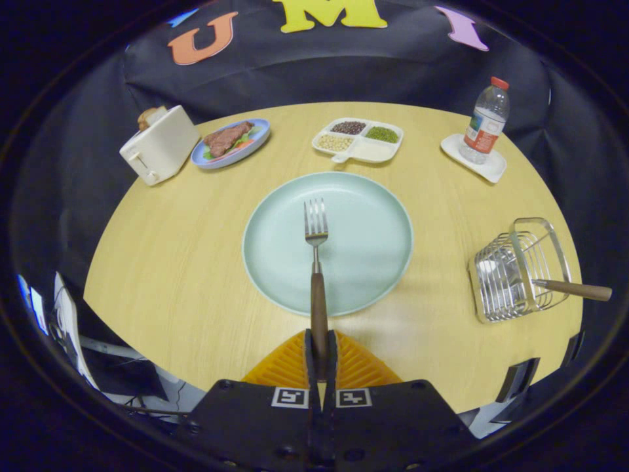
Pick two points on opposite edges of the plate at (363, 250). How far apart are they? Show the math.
Real size ≈ 20.5 cm
Opposite edges: (242, 244), (413, 244)
Apparent size = 413 - 242 = 171 px
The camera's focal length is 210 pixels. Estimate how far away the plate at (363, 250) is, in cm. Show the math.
Distance = focal length × real size / apparent size = 210 × 20.5 / 171 = 25.2 cm
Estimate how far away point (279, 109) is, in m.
0.521
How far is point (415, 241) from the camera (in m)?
0.257
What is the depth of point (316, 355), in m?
0.114
